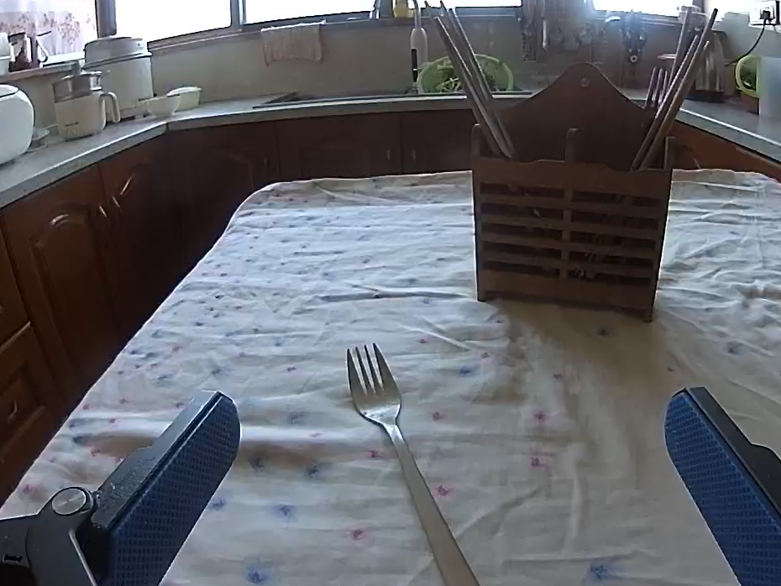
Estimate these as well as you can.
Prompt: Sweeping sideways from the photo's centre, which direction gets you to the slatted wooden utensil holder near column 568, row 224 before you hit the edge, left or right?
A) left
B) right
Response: B

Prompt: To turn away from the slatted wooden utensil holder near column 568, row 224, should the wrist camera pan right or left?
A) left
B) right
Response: A

